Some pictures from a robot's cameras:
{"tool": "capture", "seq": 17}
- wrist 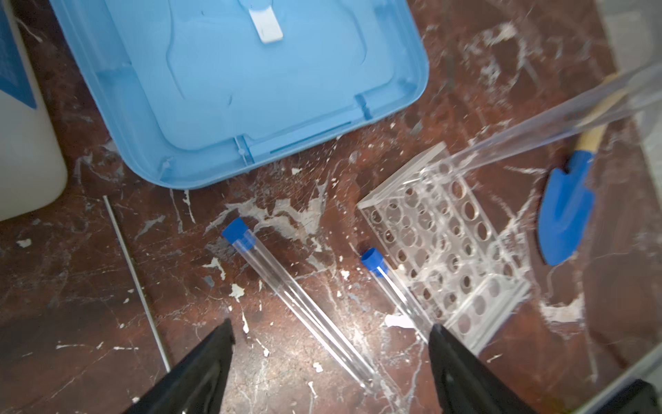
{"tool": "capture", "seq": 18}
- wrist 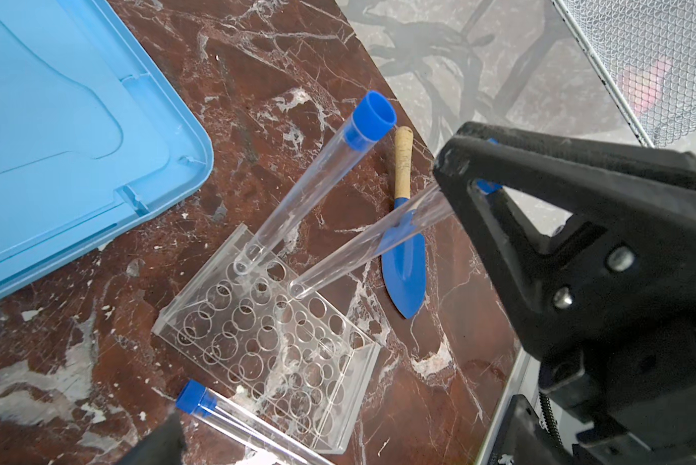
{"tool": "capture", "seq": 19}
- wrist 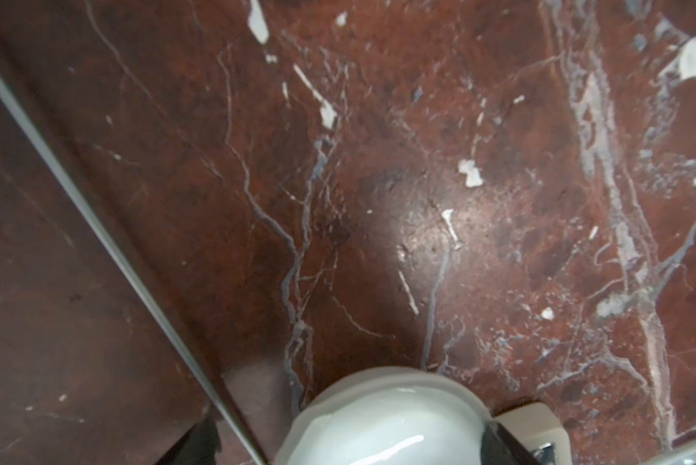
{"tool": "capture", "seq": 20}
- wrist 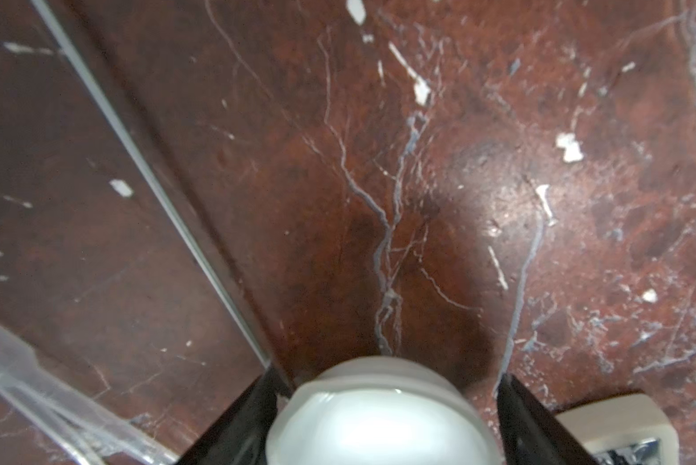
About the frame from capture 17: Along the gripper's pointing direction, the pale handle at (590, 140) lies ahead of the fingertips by 19 cm.
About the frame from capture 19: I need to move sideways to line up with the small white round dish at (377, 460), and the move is 1 cm to the right.
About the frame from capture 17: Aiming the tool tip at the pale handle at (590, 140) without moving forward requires 29 cm to the right and 3 cm up.
